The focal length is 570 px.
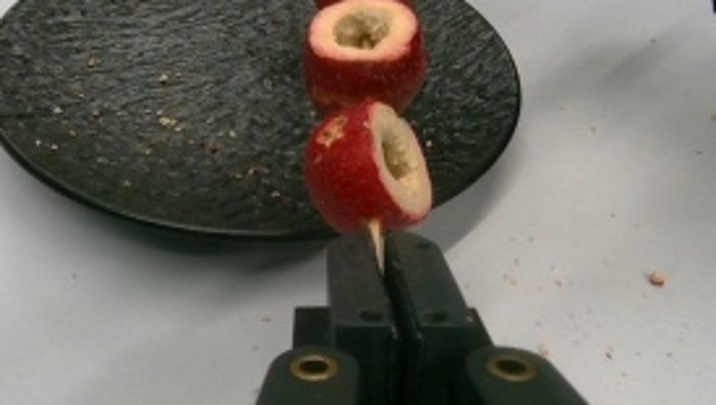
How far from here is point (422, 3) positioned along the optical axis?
28.4 centimetres

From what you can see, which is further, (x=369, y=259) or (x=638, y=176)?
(x=638, y=176)

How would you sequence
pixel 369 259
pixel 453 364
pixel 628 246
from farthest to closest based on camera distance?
1. pixel 628 246
2. pixel 369 259
3. pixel 453 364

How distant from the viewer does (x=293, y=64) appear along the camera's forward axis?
251mm

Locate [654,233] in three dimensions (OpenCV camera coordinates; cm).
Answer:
(11.0, 1.2, 21.8)

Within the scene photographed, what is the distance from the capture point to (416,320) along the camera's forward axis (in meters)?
0.08

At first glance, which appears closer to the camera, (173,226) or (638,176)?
(173,226)

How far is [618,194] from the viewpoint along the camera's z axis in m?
0.23

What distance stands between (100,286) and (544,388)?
0.14 metres

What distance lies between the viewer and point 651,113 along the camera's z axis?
276 mm

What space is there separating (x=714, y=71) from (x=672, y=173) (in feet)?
0.33

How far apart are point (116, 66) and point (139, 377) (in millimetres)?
134

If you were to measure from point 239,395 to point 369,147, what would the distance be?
86 mm

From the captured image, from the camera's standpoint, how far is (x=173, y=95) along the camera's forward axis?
22.2 centimetres

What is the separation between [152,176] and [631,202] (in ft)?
0.59

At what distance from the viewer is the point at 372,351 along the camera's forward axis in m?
0.08

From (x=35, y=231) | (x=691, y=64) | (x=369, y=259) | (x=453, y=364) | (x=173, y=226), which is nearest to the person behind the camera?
(x=453, y=364)

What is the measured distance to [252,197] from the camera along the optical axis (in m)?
0.18

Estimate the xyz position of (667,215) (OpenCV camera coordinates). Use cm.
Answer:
(11.9, 0.6, 22.6)

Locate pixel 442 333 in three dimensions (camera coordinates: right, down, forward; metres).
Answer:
(0.011, 0.018, 0.076)

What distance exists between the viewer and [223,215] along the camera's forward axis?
6.66 inches

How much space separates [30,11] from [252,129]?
106 millimetres

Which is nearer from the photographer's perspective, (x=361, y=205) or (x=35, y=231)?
(x=361, y=205)
